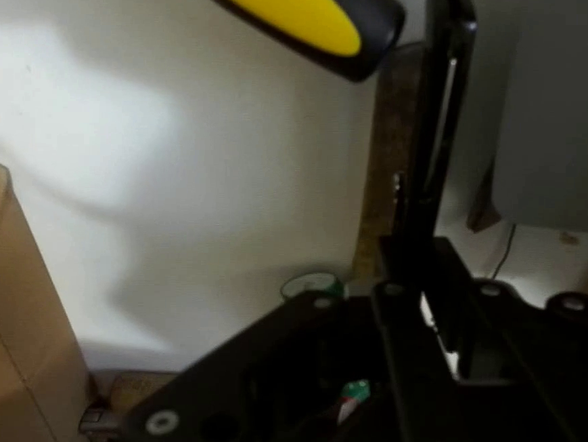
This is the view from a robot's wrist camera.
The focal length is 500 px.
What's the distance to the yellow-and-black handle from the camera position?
approx. 4.8 inches
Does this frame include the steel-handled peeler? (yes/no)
no
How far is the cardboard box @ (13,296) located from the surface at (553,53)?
approx. 8.4 inches
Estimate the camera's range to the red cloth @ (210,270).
red cloth not visible
